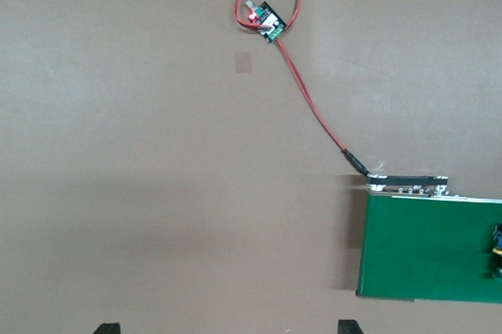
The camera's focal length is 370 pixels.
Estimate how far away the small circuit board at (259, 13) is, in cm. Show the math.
Actual size ~ 6.6 cm
Opposite edges: (248, 1), (278, 35)
Size in pixels = sqrt((278 - 248)**2 + (35 - 1)**2) = 45 px
Depth = focal length * actual size / size in pixels = 370 * 6.6 / 45 = 54.3 cm
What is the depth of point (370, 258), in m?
0.52
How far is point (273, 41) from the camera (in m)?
0.54
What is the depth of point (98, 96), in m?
0.56
